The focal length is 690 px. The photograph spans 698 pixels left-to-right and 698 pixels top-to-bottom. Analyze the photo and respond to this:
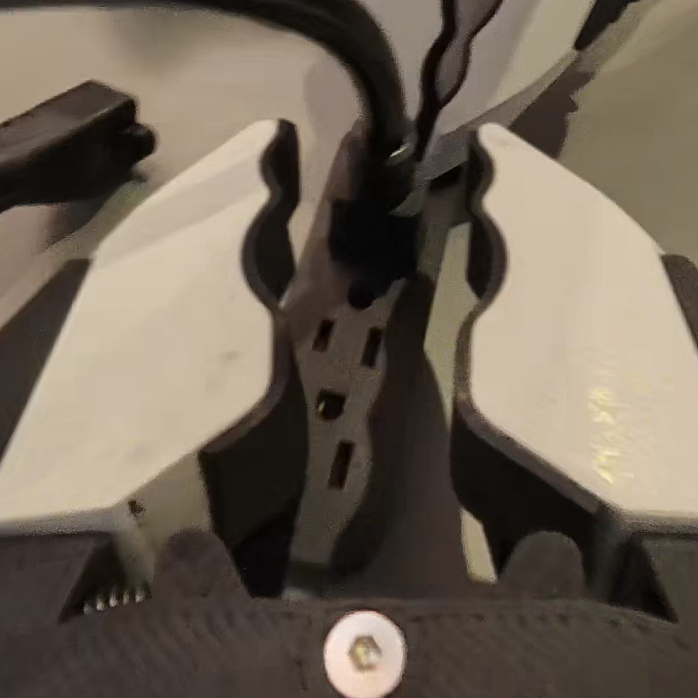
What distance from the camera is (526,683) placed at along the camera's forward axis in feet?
0.18

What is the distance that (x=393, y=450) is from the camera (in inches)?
7.29

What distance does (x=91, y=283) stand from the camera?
3.59 inches

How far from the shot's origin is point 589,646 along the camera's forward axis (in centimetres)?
5.7

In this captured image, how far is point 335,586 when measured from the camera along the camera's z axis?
188mm
